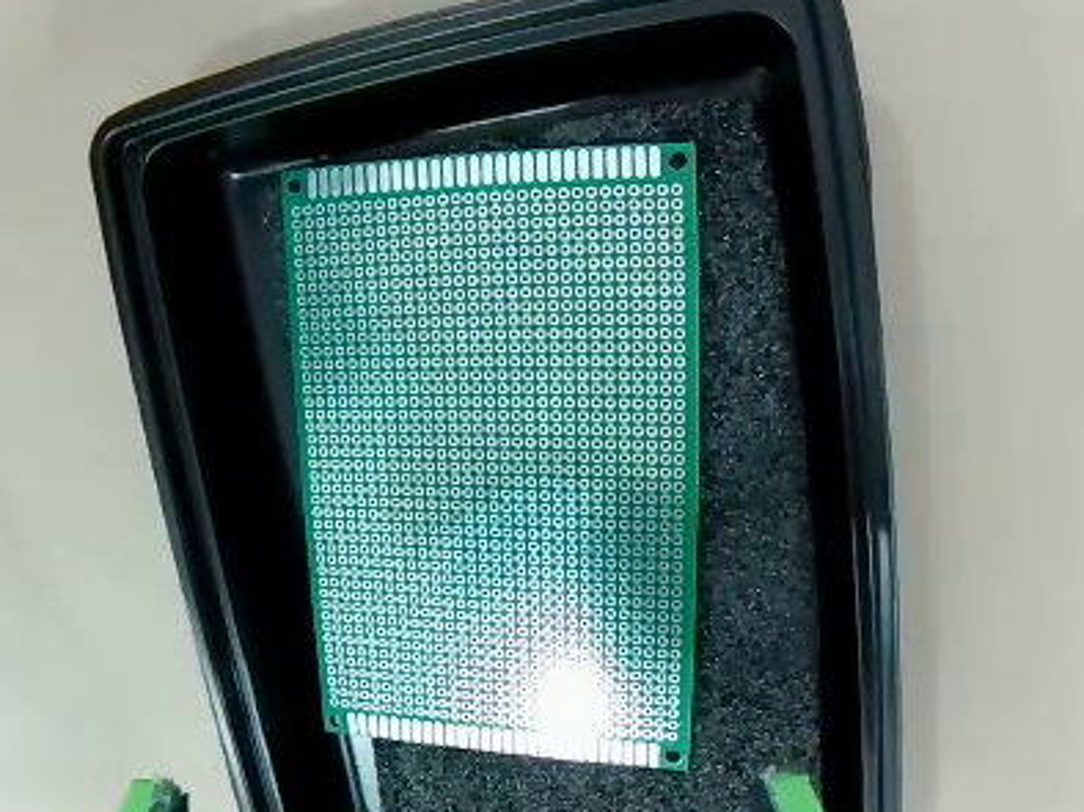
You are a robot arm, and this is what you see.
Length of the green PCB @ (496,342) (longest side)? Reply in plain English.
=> Around 12.2 cm long.
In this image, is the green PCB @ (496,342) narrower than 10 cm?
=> yes
